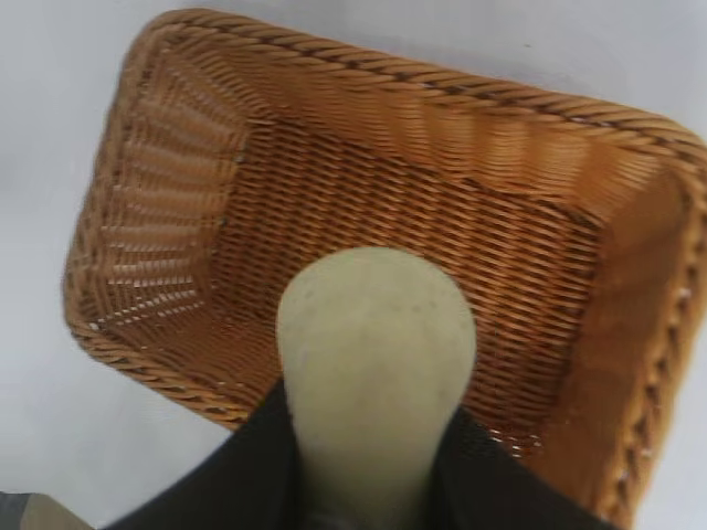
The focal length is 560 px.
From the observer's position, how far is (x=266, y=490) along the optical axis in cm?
7.1

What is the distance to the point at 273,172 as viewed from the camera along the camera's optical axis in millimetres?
348

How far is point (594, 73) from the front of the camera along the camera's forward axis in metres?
0.303

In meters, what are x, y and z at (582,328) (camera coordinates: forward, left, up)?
(0.288, -0.114, -0.038)

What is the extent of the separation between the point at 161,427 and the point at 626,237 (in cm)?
30.0

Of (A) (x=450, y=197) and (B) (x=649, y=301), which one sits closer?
(B) (x=649, y=301)

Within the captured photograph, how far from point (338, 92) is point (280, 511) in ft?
0.784

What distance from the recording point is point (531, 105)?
0.748ft

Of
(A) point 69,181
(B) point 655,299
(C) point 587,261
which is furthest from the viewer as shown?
(A) point 69,181

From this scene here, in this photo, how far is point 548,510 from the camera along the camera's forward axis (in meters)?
0.068

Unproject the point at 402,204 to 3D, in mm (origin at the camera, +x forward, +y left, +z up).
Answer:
(325, -26, 28)

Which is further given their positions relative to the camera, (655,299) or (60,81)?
(60,81)

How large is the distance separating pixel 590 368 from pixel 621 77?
0.501ft

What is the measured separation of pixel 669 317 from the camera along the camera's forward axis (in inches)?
8.08

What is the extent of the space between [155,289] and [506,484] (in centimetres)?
29.7

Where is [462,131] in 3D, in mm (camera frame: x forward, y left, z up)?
(265, -49, 57)

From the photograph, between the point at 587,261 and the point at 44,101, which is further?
the point at 44,101

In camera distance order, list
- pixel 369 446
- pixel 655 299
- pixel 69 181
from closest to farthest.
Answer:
pixel 369 446, pixel 655 299, pixel 69 181

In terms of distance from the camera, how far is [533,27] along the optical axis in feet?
1.031

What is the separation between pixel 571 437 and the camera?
9.99 inches

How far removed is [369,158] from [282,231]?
6.9 cm

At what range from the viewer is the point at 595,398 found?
9.62 inches

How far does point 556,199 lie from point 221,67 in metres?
0.191
